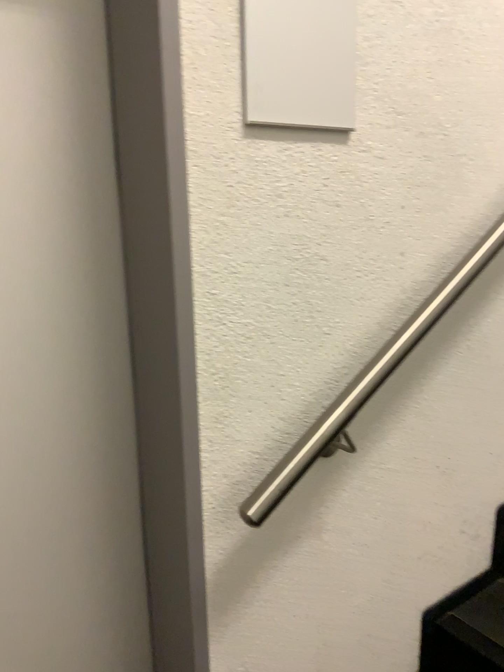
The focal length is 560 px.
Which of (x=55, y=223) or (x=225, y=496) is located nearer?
(x=55, y=223)

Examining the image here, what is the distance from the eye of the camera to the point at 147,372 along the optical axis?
0.82 m

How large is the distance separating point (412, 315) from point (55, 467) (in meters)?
0.67

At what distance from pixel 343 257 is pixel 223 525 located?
0.48 meters

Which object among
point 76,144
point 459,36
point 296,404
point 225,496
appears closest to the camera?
point 76,144

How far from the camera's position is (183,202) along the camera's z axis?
737 millimetres

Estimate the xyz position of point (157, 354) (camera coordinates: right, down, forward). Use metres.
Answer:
(-0.13, 0.04, 0.80)

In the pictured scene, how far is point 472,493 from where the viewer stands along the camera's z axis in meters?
1.27

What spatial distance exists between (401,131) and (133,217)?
1.68 ft

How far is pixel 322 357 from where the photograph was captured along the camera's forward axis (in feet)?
3.15

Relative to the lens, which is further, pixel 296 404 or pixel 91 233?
pixel 296 404

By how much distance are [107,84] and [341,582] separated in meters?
0.98

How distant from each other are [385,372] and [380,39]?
0.56 m

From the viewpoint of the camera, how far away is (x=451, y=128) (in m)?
1.05

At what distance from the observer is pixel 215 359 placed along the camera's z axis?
0.83 metres

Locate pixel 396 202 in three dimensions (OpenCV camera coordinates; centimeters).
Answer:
(26, -23, 100)

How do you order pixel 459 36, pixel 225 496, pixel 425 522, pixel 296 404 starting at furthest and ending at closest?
pixel 425 522 → pixel 459 36 → pixel 296 404 → pixel 225 496

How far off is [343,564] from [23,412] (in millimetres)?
684

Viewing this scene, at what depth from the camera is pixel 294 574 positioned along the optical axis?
1.03 meters

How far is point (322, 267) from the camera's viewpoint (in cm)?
94

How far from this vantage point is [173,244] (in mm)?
749

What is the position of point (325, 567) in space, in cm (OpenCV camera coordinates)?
(14, 46, 108)

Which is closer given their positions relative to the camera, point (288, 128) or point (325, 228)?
point (288, 128)
